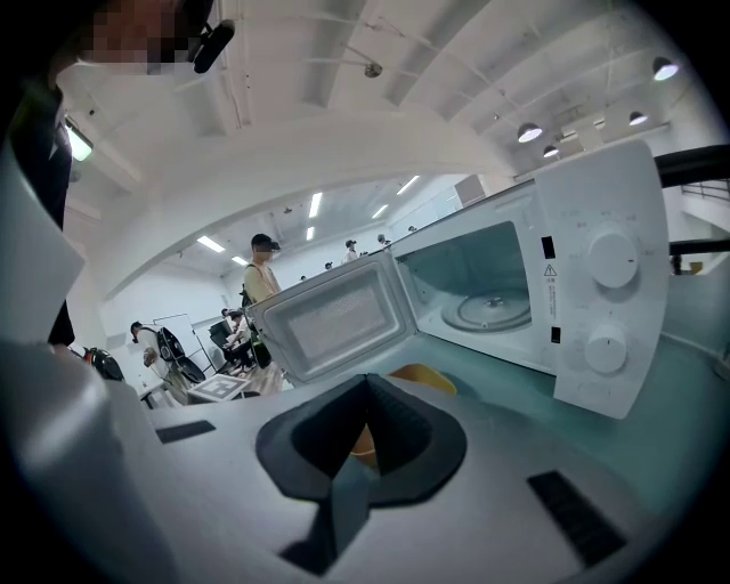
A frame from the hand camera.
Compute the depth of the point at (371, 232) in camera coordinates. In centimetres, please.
Roughly 554.3 centimetres.
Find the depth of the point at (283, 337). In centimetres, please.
Roughly 36.5 centimetres.
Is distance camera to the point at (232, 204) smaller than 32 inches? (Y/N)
N.
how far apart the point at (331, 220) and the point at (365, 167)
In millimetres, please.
Roughly 2959 millimetres.
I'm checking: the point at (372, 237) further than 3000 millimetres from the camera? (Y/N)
Y.
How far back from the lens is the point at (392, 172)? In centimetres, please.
Roughly 234.3 centimetres.
